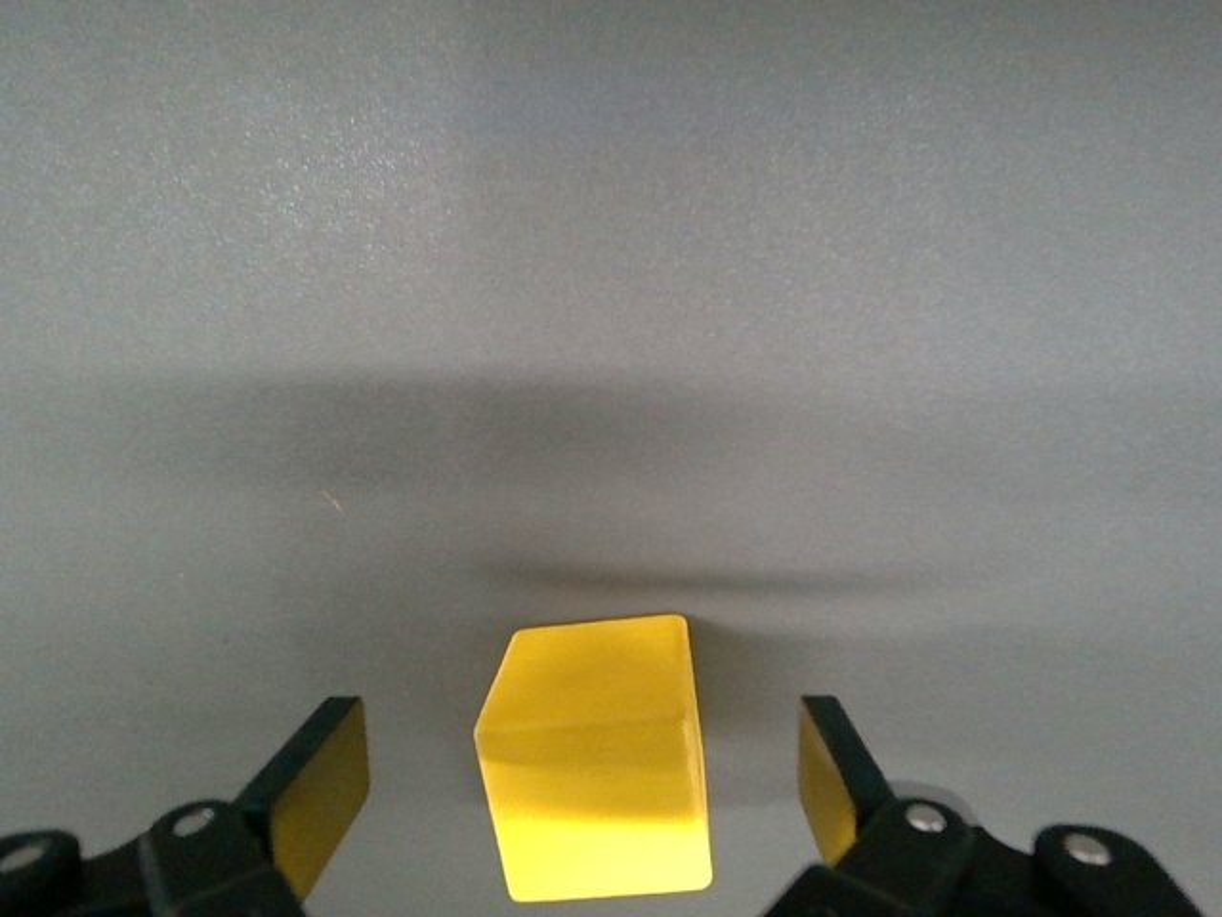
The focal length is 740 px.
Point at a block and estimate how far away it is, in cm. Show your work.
Position in the image: (587, 730)
Opposite edges: (482, 772), (701, 750)
Apparent size = sqrt((701 - 482)^2 + (772 - 750)^2) = 220 px
Actual size ≈ 4.9 cm
Depth = focal length * actual size / apparent size = 740 * 4.9 / 220 = 16.5 cm
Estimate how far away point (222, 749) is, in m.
0.228
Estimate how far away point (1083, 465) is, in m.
0.195
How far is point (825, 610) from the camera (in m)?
0.208
